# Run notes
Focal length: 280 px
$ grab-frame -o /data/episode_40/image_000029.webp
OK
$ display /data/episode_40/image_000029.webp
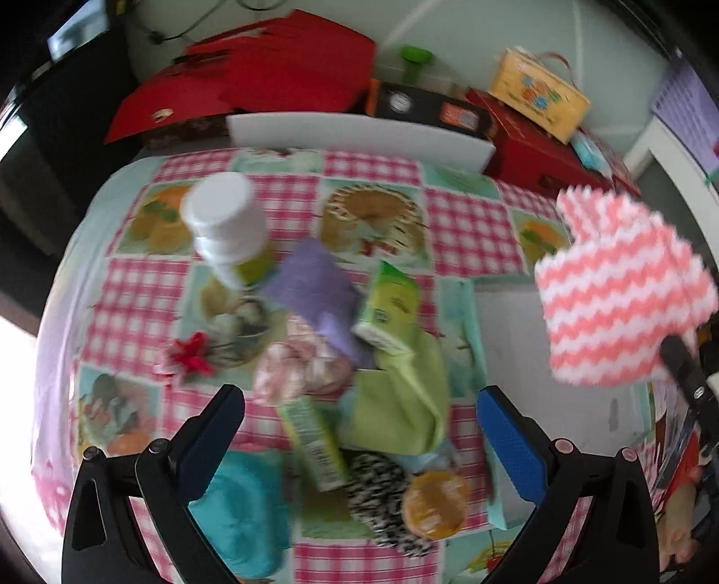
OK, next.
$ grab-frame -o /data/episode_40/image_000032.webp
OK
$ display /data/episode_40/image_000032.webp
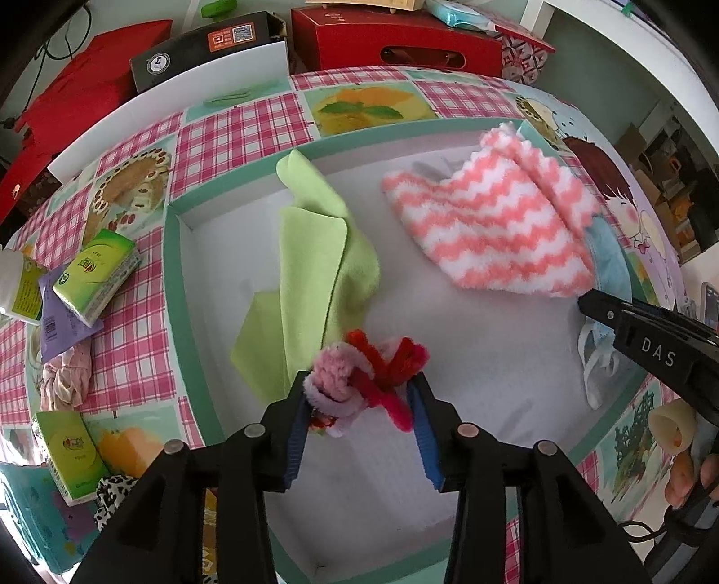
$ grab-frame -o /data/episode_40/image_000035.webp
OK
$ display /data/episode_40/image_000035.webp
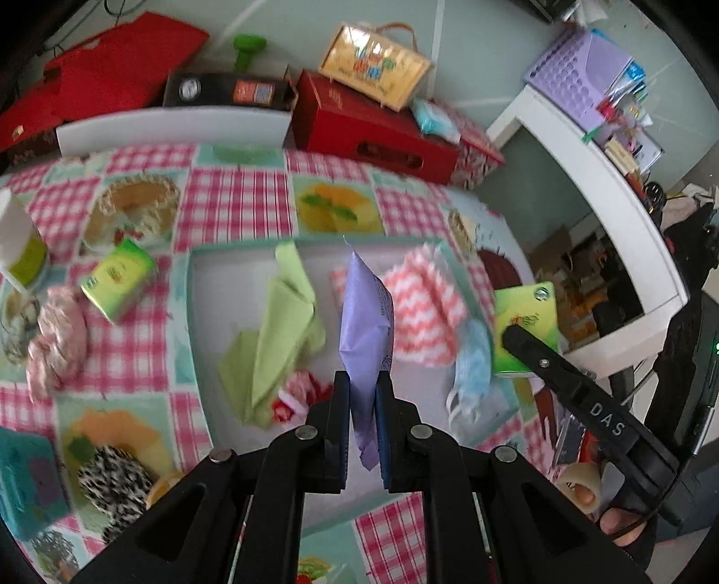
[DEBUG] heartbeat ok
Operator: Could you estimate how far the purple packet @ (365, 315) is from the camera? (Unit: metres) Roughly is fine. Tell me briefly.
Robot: It's about 0.12 meters away.
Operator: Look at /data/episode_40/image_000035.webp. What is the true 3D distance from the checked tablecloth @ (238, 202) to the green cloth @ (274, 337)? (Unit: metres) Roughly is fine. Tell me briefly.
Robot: About 0.16 meters, straight-line.
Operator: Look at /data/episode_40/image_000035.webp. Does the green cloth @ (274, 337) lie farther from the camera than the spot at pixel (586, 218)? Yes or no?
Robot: No
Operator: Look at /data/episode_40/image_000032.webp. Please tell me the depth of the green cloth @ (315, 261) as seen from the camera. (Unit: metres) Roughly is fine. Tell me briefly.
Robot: Approximately 0.12 meters.
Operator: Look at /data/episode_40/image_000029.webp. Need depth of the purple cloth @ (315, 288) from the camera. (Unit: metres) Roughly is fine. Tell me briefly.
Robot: Around 0.18 meters.
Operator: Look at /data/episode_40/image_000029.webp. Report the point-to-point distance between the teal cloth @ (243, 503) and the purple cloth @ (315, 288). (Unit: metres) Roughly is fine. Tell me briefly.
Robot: It comes to 0.14 meters.
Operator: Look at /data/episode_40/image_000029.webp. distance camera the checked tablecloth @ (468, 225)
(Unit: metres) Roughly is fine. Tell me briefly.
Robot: That's 0.29 meters.
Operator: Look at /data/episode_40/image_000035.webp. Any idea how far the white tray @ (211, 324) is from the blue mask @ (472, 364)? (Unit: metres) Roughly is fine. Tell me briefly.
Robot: Straight line: 0.24 meters.
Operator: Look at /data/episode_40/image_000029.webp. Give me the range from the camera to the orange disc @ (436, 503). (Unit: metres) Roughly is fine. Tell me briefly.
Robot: It's 0.14 meters away.
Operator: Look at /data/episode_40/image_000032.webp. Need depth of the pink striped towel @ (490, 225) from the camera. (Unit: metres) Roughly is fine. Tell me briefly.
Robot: 0.13 meters from the camera.
